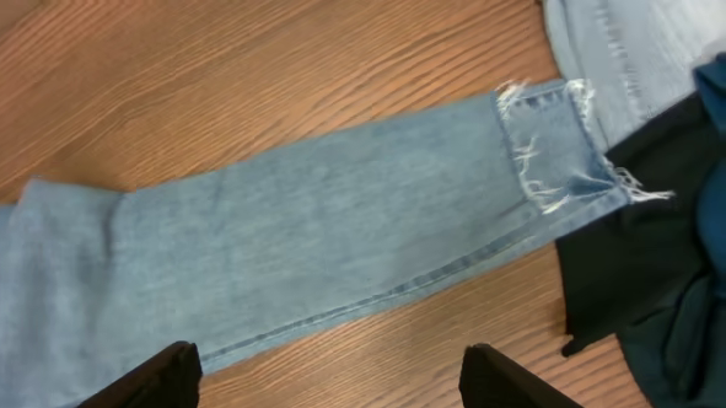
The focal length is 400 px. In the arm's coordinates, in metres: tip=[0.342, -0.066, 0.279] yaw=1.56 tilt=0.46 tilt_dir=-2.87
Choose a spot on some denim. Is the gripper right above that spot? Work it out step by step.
Denim: pixel (230, 258)
Going straight down, the gripper lands at: (371, 259)
Gap right in the image ~ -0.143 m
Gap up in the image ~ -0.002 m
Image right, in the arm's axes = (cos(yaw), sin(yaw)) = (cos(1.56), sin(1.56)) = (0.011, 1.000)
Image up, in the arm's axes = (-sin(yaw), cos(yaw)) = (-1.000, 0.011)
Move = gap right * image right + gap up * image up = -0.143 * (0.011, 1.000) + (-0.002) * (-1.000, 0.011) = (0.000, -0.143) m
New position = tip + move = (0.342, -0.066) + (0.000, -0.143) = (0.342, -0.209) m
Distance to move = sqrt(0.000**2 + (-0.143)**2) = 0.143 m
Lined up (within 0.02 m)? 0.143 >= 0.02, so no
